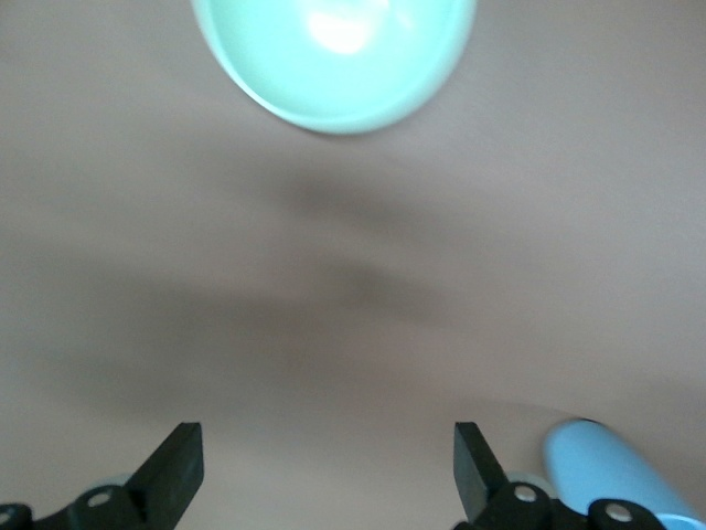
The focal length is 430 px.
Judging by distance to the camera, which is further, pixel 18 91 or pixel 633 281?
pixel 633 281

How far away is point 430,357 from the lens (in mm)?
345

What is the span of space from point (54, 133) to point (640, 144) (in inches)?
15.54

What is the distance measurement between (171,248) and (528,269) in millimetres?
265

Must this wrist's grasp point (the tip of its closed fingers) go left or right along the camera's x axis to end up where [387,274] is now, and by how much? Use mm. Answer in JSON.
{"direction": "right", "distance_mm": 34}

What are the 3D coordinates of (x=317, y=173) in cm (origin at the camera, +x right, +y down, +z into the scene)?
(-2.7, -6.6, 29.4)

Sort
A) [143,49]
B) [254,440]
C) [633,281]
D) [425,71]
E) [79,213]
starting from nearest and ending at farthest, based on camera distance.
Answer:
[425,71]
[143,49]
[79,213]
[633,281]
[254,440]

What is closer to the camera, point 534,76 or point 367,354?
point 534,76

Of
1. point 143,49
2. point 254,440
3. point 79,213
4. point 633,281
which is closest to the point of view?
point 143,49

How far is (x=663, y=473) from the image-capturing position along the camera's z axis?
38.9 cm

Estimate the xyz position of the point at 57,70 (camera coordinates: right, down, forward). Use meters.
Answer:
(-0.190, -0.127, 0.270)

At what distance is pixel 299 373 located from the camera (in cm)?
34.9

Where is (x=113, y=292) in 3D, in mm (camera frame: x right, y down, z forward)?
(-185, 17, 322)

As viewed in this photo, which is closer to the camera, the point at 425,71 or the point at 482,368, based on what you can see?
the point at 425,71

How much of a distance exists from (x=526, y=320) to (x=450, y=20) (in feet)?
0.724

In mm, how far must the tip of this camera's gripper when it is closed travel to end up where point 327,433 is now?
221

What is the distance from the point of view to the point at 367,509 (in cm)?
40.2

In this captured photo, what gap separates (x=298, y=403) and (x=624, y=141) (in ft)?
1.028

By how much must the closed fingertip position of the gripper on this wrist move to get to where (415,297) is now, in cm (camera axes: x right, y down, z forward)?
(5.5, -4.1, 16.2)

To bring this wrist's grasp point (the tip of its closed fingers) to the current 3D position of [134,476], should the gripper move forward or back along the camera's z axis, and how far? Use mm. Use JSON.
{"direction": "back", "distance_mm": 48}

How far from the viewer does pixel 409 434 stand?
0.371m

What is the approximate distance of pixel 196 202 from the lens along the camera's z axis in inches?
11.80

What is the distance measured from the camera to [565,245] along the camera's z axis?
1.027 ft

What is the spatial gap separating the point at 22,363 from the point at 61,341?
0.041 meters

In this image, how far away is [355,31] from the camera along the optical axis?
10.05 inches

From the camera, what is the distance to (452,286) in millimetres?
324

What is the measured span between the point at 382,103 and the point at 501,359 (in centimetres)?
22.3
